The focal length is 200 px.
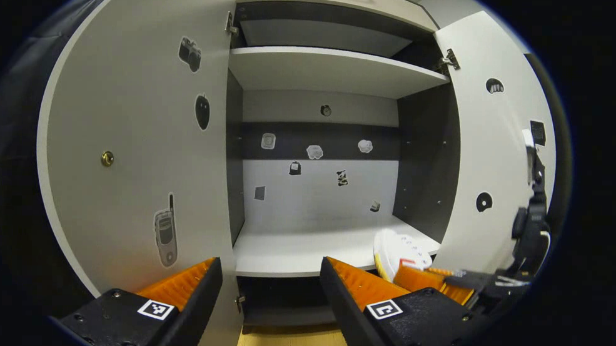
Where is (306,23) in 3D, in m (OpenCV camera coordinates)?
(0.021, -0.414, 0.360)

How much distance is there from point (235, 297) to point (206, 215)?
21.7 cm

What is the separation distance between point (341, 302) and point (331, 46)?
2.182 feet

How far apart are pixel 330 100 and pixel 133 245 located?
0.548 metres

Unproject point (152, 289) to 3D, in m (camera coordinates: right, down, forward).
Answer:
(-0.084, 0.078, 0.069)

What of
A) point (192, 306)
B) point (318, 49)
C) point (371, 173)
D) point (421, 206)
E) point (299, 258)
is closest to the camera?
point (192, 306)

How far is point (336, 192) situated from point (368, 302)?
489mm

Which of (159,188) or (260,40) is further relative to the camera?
(260,40)

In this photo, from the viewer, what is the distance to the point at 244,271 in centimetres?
29.5

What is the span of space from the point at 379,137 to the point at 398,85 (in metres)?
0.190

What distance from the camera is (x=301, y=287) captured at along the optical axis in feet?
1.478

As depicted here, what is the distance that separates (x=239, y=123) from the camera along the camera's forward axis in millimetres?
445

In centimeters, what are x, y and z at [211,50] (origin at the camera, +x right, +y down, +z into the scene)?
(-10.4, -16.5, 17.2)

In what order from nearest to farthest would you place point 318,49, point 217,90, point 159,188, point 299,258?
point 159,188, point 217,90, point 318,49, point 299,258

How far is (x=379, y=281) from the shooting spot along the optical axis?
10.4 cm

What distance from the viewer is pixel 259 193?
0.530 metres

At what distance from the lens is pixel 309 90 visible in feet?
1.657

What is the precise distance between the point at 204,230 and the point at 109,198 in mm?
131

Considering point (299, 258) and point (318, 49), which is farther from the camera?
point (299, 258)

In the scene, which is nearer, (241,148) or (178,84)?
(178,84)

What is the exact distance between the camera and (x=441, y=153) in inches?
15.69

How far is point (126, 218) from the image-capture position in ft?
0.225

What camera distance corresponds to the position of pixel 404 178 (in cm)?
55.9
